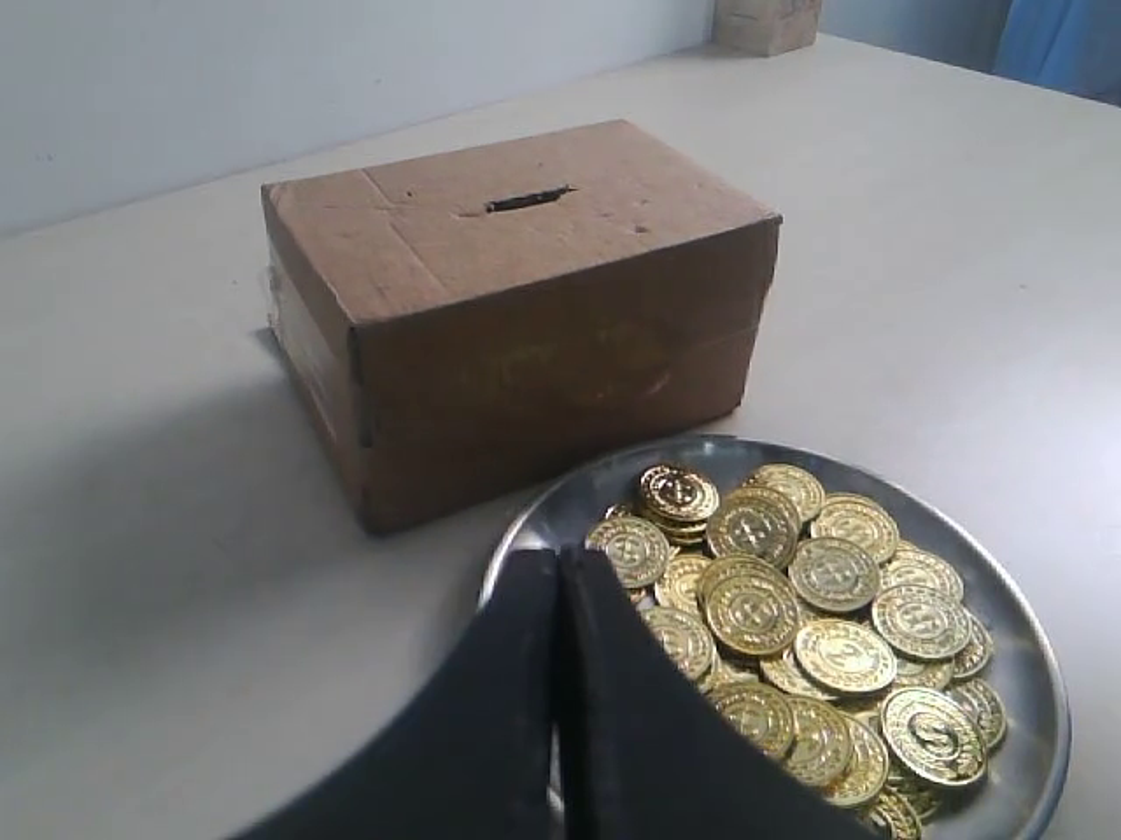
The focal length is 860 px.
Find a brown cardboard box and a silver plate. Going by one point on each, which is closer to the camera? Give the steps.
Brown cardboard box: at (500, 314), depth ≈ 32.6 cm
Silver plate: at (1018, 800), depth ≈ 26.7 cm
Depths: 26.7 < 32.6
Closer: silver plate
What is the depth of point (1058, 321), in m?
0.504
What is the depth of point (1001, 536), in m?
0.367
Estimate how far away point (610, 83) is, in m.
0.846
